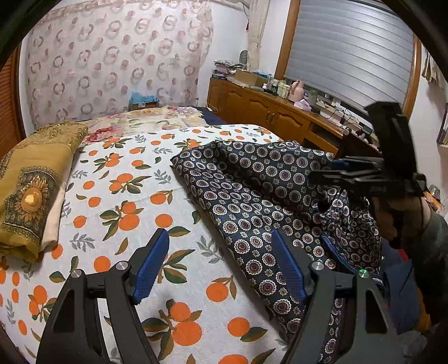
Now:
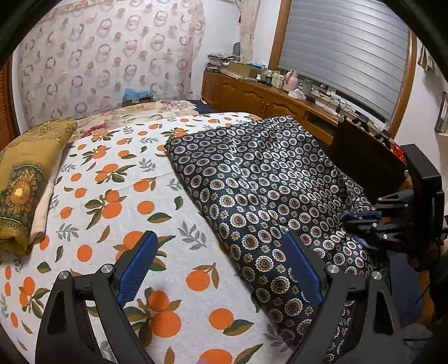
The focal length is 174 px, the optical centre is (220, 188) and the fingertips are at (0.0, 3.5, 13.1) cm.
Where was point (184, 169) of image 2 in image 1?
[197, 181]
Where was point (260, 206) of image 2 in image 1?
[267, 225]
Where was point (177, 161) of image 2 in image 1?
[189, 173]
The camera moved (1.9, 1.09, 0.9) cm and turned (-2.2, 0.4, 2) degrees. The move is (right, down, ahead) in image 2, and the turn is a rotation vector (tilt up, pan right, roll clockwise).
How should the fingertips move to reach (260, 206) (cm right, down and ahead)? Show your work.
Match in image 1: (267, 225)
Lens distortion: too large to triangulate
Depth by eye: about 19.4 cm
Right of the camera = (x - centre x) * depth / focal length = (260 - 220) * 19.4 / 174 = 4.5 cm
Down from the camera = (y - centre y) * depth / focal length = (206 - 188) * 19.4 / 174 = 2.0 cm
From the fingertips = (right, down, depth) - fingertips = (4.5, 2.0, 19.4) - (0.0, 3.5, 13.1) = (4.5, -1.5, 6.3) cm
Would the fingertips close on that exact spot? no
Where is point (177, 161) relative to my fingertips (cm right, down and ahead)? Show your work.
Match in image 1: (189, 173)
Lens distortion: too large to triangulate
Depth by eye: about 22.8 cm
Right of the camera: about -5.8 cm
Down from the camera: about -3.6 cm
From the fingertips = (right, down, depth) - fingertips = (-5.8, -3.6, 22.8) - (0.0, 3.5, 13.1) = (-5.8, -7.1, 9.7) cm
Would the fingertips close on that exact spot? no
